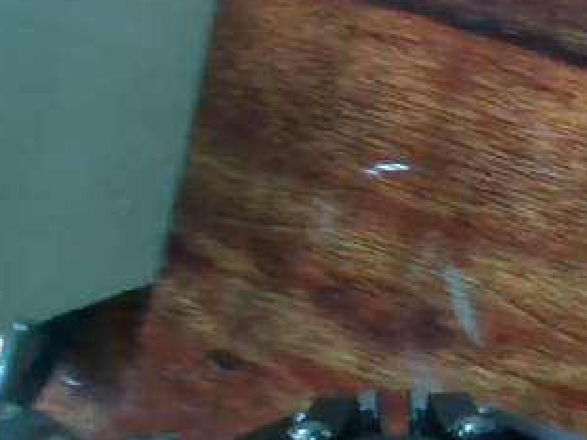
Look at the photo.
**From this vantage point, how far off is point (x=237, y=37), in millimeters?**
465mm.

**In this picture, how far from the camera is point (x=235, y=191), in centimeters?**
47.1cm.

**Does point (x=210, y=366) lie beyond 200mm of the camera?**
Yep.

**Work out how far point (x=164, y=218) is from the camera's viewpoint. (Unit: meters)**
0.473m.

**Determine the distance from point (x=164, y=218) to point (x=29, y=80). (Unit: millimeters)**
171mm.

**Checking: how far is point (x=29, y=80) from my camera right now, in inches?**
12.2in.

